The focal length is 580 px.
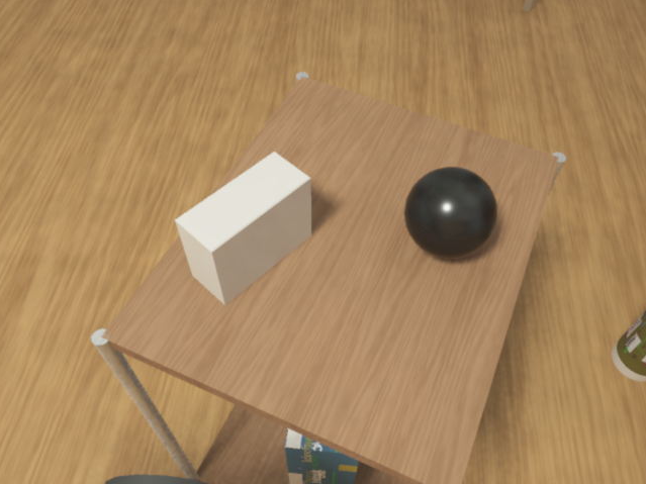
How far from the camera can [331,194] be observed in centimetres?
39.8

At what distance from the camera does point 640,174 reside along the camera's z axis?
33.32 inches

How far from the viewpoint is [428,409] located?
30.8 centimetres

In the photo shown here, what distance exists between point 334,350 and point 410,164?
0.519 ft

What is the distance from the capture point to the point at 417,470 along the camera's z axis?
28.9 cm

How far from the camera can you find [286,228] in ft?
1.13

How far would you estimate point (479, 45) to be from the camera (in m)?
1.03

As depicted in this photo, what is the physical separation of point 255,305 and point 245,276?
0.02 m

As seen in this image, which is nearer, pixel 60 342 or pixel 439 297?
pixel 439 297

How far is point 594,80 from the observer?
0.98 metres

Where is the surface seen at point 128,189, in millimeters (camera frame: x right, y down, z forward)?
(-271, -73, 817)

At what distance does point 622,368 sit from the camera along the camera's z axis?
65.3 centimetres

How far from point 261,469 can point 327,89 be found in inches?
14.88

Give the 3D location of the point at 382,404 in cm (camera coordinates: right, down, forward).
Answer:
(3.2, 8.8, 31.0)

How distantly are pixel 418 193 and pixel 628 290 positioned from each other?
520 mm
